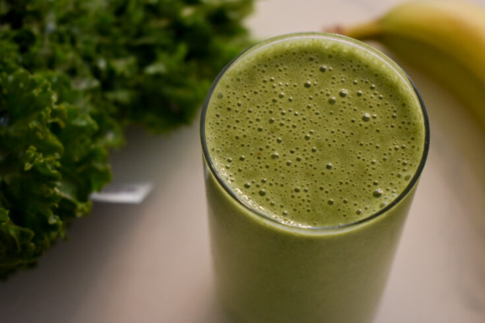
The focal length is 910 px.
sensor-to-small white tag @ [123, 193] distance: 17.1 inches
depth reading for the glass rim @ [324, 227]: 11.6 inches
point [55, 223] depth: 14.6 inches
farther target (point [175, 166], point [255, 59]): point [175, 166]
